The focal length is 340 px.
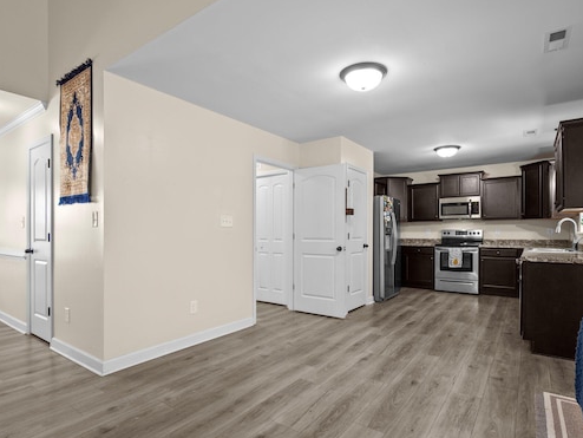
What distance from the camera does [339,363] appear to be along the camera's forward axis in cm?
289

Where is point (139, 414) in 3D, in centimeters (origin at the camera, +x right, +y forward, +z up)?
(-96, 212, -125)

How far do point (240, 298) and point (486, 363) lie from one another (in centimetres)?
264

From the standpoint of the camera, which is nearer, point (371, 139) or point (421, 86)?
point (421, 86)

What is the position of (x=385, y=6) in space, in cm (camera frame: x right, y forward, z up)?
(57, 211, 127)

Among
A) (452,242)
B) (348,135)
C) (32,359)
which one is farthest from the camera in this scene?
(452,242)

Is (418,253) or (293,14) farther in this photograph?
(418,253)

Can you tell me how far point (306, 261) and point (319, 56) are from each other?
285cm

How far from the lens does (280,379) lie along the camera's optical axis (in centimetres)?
259

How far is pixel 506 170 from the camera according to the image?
21.2ft

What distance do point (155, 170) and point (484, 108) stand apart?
11.4ft

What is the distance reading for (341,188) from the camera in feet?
15.0

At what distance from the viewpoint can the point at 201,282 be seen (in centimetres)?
359

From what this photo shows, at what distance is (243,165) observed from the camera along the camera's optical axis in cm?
416

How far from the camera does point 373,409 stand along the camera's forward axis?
2.11 meters

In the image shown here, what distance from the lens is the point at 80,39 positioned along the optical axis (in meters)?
3.28

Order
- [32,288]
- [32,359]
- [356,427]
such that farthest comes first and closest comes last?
[32,288] → [32,359] → [356,427]

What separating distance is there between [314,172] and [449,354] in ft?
9.40

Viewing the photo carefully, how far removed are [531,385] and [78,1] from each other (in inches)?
200

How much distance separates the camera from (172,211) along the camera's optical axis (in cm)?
336

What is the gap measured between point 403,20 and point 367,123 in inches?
79.6

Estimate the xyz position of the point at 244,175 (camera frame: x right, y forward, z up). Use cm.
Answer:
(-55, 416, 51)

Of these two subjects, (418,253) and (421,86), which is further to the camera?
(418,253)
